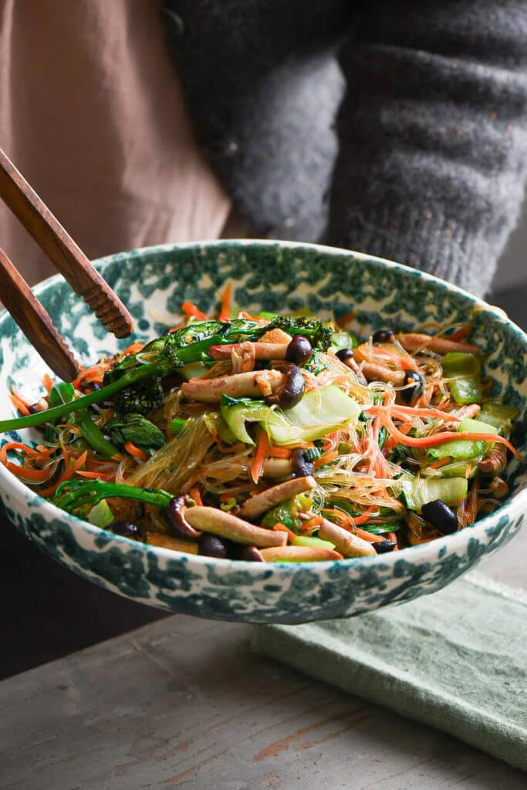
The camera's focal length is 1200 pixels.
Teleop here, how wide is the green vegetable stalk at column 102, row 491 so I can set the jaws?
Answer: It measures about 0.7 centimetres.
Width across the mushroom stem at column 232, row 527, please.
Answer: Best guess: 1.1 centimetres.
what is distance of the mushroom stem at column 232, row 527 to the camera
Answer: About 54.2 centimetres.
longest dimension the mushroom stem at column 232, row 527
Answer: around 4.7 centimetres
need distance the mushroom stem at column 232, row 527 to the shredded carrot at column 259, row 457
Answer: I'd say 4.3 centimetres.
